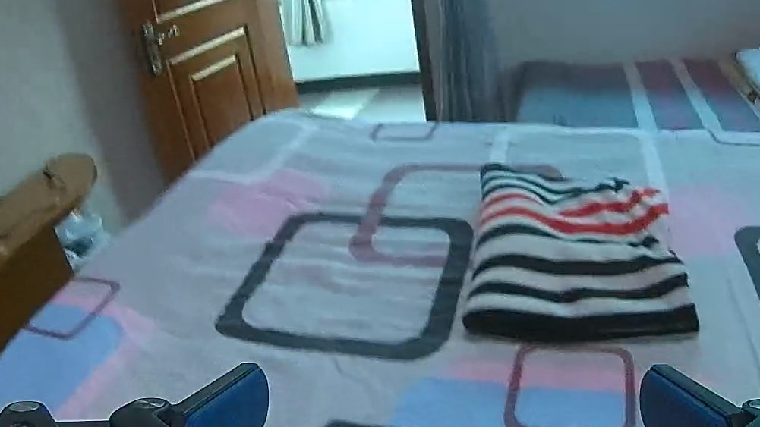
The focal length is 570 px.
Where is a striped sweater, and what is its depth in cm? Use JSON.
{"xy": [571, 261], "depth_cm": 56.5}
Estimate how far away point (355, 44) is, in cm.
370.1
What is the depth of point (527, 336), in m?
0.529
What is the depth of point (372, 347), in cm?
53.6
